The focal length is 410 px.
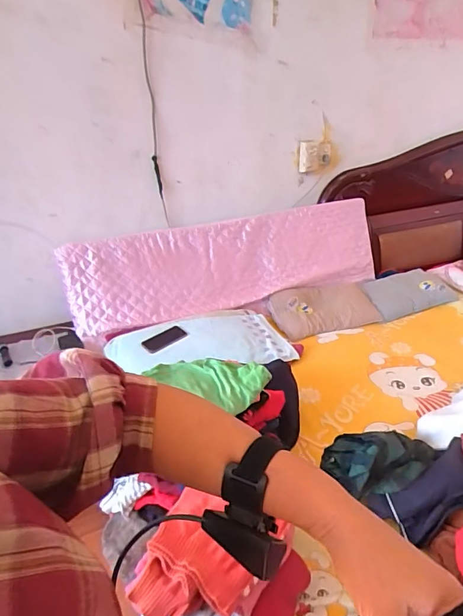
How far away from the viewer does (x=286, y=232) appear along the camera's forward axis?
6.281 ft

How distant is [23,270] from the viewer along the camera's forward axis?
1655 mm

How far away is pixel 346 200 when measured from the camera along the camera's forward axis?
203.9cm

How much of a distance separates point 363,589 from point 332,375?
1251 mm

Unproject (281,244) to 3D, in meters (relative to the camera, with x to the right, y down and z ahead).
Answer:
(0.232, -0.295, 1.915)

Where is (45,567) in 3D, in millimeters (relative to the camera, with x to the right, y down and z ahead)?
(-109, 153, 242)

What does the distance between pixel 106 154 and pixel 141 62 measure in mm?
376

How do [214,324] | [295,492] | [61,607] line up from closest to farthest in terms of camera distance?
[61,607]
[295,492]
[214,324]

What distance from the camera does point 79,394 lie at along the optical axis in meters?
0.339

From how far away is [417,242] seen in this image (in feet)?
7.846

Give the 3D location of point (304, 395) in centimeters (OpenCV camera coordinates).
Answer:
(24.7, 29.7, 139.6)

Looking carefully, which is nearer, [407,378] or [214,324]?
[407,378]

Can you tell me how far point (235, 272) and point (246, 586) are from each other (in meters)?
1.304

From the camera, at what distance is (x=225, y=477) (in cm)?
33.0

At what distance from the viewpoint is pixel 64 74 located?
1507 millimetres

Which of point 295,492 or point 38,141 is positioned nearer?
point 295,492

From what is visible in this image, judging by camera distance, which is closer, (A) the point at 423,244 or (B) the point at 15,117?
(B) the point at 15,117

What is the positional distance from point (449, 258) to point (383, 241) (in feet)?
1.524

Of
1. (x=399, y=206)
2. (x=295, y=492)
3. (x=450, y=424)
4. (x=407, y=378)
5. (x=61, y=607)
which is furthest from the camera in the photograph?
(x=399, y=206)

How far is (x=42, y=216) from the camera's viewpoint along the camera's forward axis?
1.635m

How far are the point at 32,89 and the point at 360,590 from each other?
1.725 metres

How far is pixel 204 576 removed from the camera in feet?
2.311

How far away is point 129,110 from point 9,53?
0.438 meters
